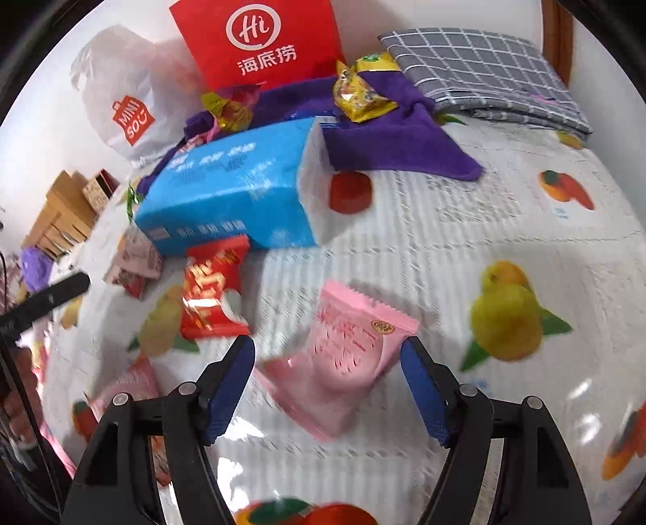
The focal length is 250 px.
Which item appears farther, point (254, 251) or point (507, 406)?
point (254, 251)

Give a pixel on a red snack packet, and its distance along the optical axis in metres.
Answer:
(212, 289), 0.144 metres

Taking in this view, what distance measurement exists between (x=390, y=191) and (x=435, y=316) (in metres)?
0.104

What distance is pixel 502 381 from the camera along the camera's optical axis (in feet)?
0.324

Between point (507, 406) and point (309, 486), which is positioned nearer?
point (507, 406)

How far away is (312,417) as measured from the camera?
10.9cm

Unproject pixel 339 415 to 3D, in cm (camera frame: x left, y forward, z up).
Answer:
(-0.6, 10.8, -6.9)

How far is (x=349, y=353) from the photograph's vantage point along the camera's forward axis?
0.392 feet

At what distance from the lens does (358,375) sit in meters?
0.114

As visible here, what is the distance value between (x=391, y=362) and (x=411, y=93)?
271 mm

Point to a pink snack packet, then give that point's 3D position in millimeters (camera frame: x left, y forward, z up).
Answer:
[343,355], at (-8, 120, -40)

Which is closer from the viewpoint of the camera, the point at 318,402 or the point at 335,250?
the point at 318,402

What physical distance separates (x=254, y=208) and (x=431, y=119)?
6.40 inches

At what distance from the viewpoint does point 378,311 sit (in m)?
0.127

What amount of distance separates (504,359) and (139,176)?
58.6 cm

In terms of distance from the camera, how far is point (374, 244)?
0.530ft

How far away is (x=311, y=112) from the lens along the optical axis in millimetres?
240

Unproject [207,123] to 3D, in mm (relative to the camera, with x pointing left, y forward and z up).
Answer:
(201, 323, 253)

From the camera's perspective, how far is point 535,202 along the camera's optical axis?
149 millimetres
